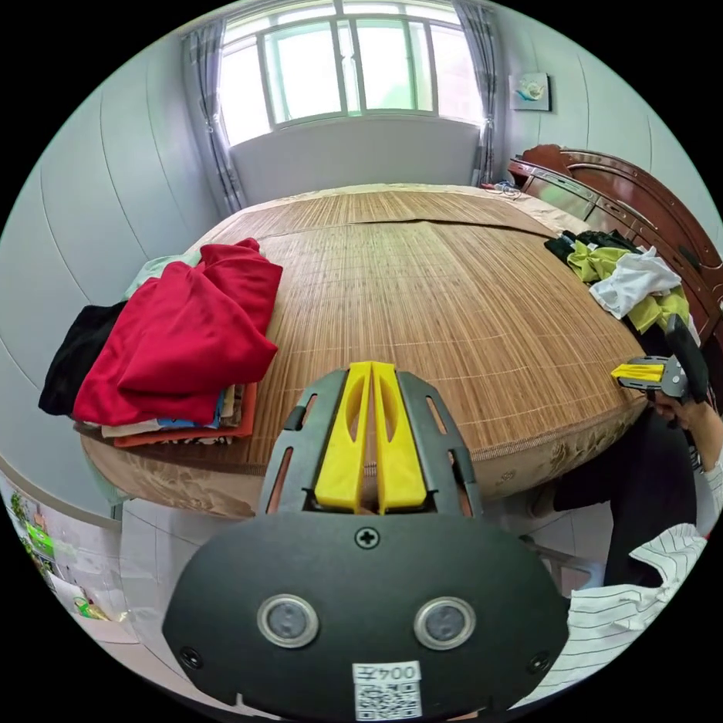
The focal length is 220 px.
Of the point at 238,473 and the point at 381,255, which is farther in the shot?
the point at 381,255

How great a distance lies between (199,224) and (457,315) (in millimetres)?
3525

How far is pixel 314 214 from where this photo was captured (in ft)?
4.011

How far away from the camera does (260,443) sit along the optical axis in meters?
0.335

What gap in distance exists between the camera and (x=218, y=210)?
2.368 m

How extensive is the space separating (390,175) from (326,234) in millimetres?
2134

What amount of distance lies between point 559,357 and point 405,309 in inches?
16.35

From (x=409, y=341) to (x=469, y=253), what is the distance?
0.565m

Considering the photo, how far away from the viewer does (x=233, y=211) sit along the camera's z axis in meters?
2.369

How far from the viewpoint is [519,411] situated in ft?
1.077

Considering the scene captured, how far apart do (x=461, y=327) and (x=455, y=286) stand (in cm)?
18.2

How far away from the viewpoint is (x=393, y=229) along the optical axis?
2.989 ft

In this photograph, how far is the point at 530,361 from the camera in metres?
0.401

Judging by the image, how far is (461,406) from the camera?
1.154 feet

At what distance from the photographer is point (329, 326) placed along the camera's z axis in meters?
0.509

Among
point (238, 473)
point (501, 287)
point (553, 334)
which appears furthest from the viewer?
point (501, 287)

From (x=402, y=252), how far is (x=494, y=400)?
0.619 m

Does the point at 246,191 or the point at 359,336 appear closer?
the point at 359,336

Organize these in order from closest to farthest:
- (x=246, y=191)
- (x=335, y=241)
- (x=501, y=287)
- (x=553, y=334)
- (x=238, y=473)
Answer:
(x=238, y=473)
(x=553, y=334)
(x=501, y=287)
(x=335, y=241)
(x=246, y=191)

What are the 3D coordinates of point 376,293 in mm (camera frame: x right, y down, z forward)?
(42, -187, 581)

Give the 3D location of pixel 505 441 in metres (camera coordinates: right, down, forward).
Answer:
(0.236, 0.131, 0.296)

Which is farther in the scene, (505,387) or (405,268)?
(405,268)

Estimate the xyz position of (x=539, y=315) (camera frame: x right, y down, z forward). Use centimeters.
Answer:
(52.1, -13.8, 50.2)
